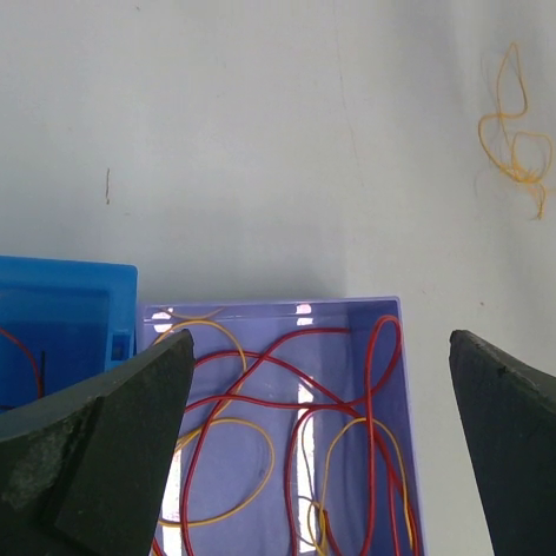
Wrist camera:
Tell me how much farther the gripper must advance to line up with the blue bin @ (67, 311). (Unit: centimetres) About 6.2 centimetres
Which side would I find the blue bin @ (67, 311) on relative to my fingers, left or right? Left
